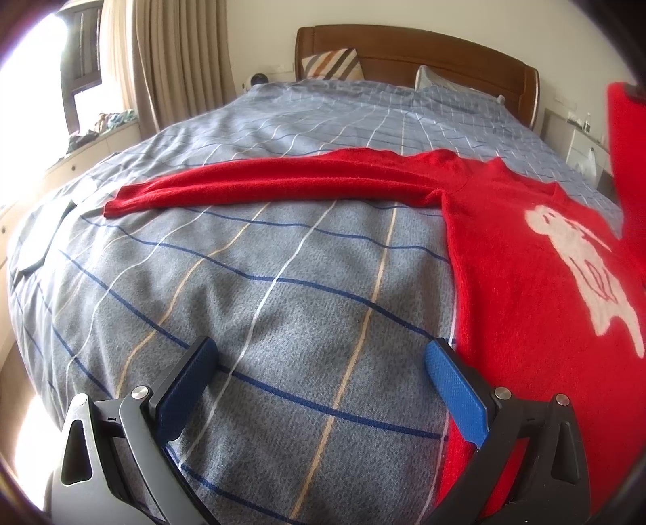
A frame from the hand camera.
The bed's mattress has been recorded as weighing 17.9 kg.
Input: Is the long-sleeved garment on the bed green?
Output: No, it is red.
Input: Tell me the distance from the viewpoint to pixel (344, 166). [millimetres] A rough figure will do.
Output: 215 mm
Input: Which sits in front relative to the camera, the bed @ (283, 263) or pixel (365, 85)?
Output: the bed @ (283, 263)
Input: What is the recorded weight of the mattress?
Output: 17.9 kg
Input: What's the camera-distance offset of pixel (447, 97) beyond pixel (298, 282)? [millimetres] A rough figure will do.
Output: 895 mm
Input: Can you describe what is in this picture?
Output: A gripper's two jaws reach toward a bed with a plaid cover, where a long-sleeved top with a pale animal-like design is laid out near a curtained window.
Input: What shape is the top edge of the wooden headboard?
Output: The top edge of the headboard is a gentle curve that slopes down at the side.
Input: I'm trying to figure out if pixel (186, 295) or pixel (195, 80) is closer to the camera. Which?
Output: pixel (186, 295)
